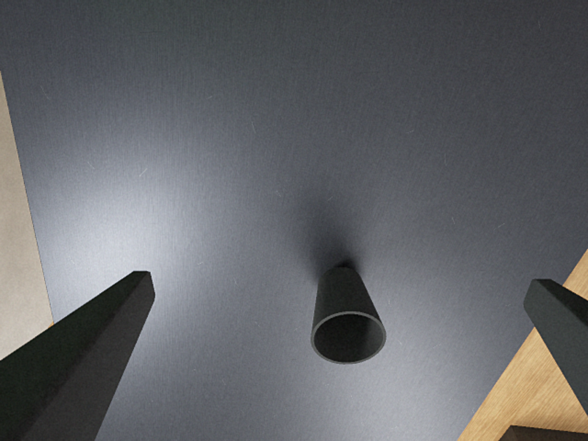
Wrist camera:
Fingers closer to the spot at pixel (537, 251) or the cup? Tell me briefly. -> Nearer: the cup
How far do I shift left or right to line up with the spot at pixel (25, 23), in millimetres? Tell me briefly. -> 229 mm left, more or less.
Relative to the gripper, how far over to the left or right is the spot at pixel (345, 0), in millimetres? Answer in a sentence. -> It's 20 mm right.
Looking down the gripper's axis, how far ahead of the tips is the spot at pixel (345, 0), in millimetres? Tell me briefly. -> Approximately 252 mm.
